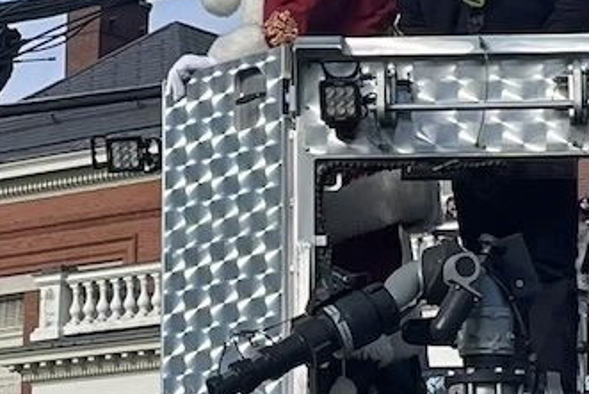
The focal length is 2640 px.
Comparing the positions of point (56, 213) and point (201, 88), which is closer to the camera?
point (201, 88)

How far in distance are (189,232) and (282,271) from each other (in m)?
0.30

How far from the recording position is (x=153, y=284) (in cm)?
2837

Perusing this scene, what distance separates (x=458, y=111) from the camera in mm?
6718

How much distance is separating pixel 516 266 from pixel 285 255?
65cm

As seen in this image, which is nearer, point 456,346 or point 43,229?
point 456,346

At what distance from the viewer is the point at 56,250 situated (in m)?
33.5

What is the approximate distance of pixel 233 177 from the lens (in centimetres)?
685

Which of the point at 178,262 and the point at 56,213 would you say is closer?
the point at 178,262

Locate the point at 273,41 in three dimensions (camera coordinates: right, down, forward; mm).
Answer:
(-60, -431, 7343)

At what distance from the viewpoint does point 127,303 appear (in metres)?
28.3

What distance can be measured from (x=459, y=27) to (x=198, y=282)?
1151mm

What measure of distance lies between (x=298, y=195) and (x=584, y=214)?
3.29ft

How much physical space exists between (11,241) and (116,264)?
1.99 metres

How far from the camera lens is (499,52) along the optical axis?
670cm

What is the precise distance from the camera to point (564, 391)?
694cm

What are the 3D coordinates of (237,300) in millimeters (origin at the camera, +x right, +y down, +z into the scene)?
(-147, 266, 6798)

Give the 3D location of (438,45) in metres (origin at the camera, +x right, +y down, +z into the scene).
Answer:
(0.37, -0.39, 6.73)

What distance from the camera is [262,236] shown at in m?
6.78

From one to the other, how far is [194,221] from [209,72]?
406 millimetres

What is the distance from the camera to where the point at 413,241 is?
7161mm
